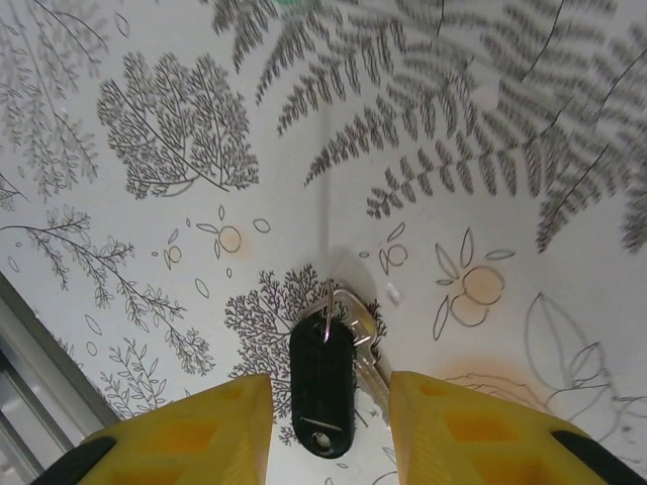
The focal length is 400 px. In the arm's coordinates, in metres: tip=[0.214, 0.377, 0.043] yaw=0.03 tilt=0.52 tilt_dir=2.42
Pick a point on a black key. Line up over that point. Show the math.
Black key: pixel (321, 376)
Spot straight below the gripper: (367, 350)
Error right in the image: about -0.014 m
Error up in the image: about -0.009 m
Image right, in the arm's axes = (cos(yaw), sin(yaw)) = (cos(0.03), sin(0.03)) = (1.000, 0.030)
Image up, in the arm's axes = (-sin(yaw), cos(yaw)) = (-0.030, 1.000)
Move = error right * image right + error up * image up = -0.014 * (1.000, 0.030) + (-0.009) * (-0.030, 1.000) = (-0.014, -0.009) m
New position = tip + move = (0.214, 0.377) + (-0.014, -0.009) = (0.200, 0.368) m
Length of the move = sqrt((-0.014)^2 + (-0.009)^2) = 0.017 m
Lined up before moving (within 0.02 m)? 0.017 < 0.02, so yes
